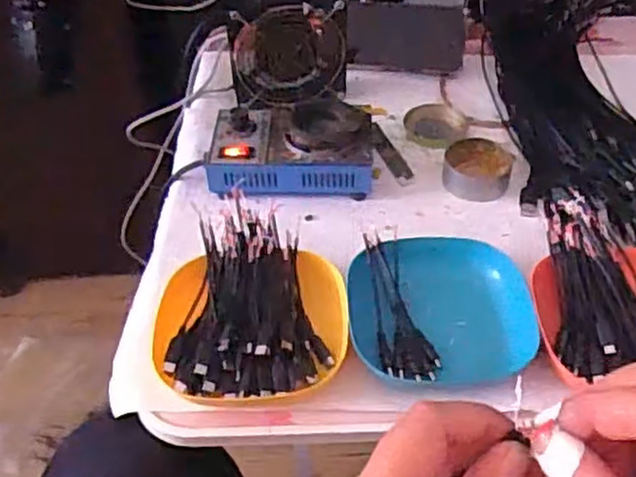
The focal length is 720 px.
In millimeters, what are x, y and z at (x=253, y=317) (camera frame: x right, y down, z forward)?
(-47, 58, 526)

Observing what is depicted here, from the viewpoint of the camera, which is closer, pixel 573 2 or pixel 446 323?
pixel 446 323

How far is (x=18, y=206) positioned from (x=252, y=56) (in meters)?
0.566

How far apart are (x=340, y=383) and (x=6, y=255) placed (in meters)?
0.859

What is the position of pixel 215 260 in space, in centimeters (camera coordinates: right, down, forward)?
(-7.9, 1.7, 55.9)

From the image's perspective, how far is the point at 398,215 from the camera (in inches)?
25.26

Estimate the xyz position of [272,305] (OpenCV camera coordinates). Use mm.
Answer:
(-33, 50, 534)

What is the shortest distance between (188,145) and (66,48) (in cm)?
31.8

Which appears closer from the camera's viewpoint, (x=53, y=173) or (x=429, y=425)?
(x=429, y=425)

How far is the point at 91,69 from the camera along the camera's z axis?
3.130 feet

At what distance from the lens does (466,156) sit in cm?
67.0

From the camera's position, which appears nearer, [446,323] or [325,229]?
[446,323]

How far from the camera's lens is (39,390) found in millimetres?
994

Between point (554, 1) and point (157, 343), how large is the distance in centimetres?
64.7

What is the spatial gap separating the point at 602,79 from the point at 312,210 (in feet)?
1.273

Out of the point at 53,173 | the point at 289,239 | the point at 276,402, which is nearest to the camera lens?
the point at 276,402

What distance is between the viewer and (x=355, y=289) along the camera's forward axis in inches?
21.69

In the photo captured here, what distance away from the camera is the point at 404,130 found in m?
0.734

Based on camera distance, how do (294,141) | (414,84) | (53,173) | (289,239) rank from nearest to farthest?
(289,239), (294,141), (414,84), (53,173)

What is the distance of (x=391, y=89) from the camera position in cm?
78.3

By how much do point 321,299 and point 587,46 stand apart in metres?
0.517

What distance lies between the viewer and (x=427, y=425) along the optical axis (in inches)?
9.64

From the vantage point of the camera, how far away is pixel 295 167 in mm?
641
